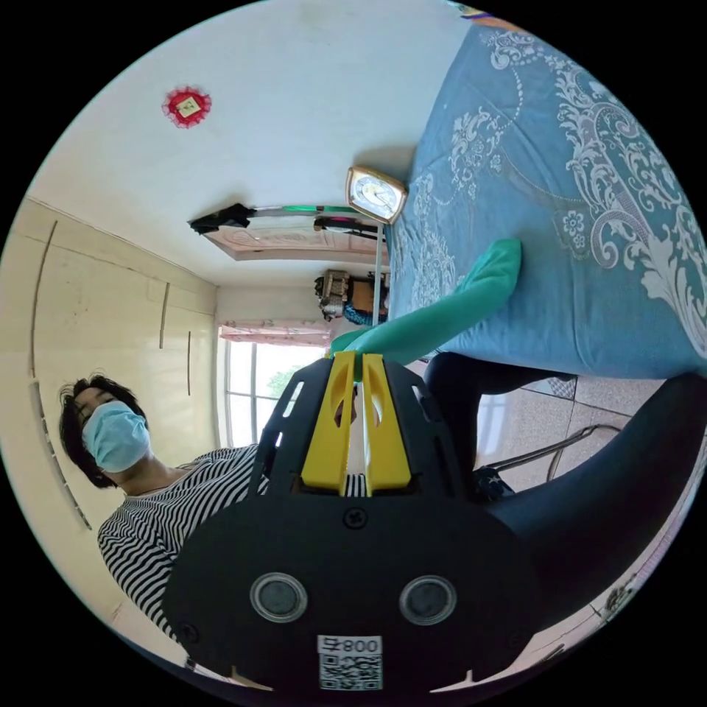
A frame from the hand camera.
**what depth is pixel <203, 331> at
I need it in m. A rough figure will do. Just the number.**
3.92

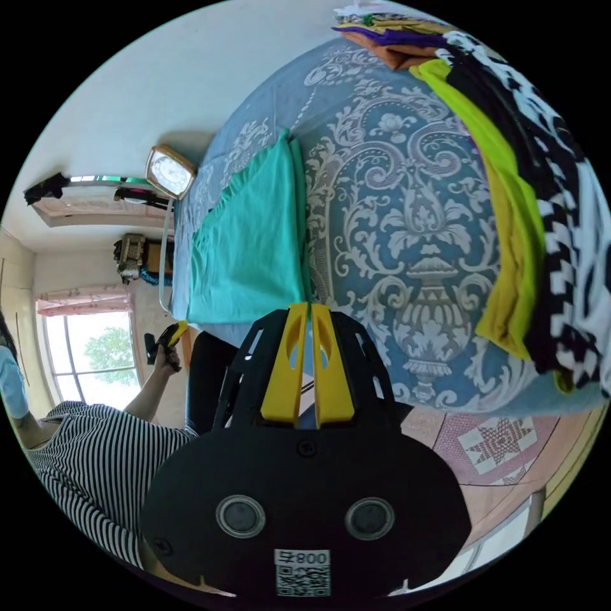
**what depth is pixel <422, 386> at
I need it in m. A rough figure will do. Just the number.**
0.18

